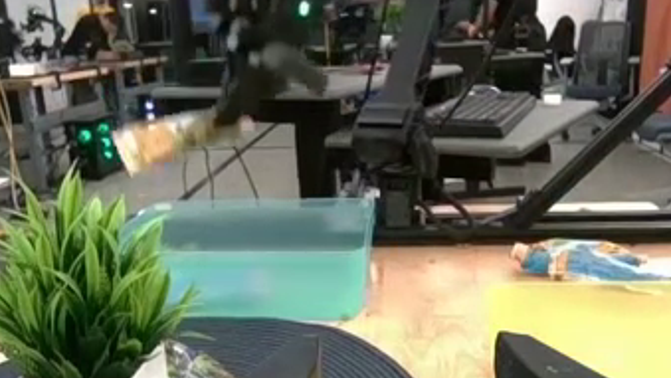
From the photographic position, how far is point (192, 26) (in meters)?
1.282

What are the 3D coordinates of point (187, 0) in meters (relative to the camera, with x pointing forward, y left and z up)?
(1.252, 0.282, 0.355)

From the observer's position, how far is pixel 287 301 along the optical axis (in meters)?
0.583

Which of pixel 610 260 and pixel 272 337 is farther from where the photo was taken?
pixel 610 260

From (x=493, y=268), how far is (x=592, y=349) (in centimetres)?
22.8

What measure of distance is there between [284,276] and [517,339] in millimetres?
491

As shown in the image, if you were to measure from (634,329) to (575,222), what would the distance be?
33.0 centimetres

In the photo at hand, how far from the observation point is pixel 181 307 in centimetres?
36.9

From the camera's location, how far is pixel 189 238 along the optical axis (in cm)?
77.0

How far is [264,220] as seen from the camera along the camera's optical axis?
75.8 centimetres

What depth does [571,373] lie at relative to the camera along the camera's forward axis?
84 millimetres

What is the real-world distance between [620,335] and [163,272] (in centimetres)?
33.6

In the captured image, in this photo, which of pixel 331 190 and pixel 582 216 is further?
pixel 331 190

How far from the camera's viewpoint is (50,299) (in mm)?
337

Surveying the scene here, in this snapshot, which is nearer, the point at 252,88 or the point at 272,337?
the point at 272,337

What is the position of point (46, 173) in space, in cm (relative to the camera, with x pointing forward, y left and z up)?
(421.7, 188.7, 9.6)

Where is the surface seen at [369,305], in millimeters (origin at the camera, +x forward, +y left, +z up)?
(609, -32, -113)

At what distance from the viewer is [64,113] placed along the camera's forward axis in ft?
13.895

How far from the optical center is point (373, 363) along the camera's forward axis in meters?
0.497

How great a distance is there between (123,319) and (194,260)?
232 millimetres

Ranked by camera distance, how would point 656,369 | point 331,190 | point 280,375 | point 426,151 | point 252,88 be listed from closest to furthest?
1. point 280,375
2. point 656,369
3. point 252,88
4. point 426,151
5. point 331,190

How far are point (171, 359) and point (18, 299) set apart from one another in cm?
14.5

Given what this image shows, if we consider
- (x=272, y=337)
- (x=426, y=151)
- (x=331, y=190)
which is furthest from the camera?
(x=331, y=190)
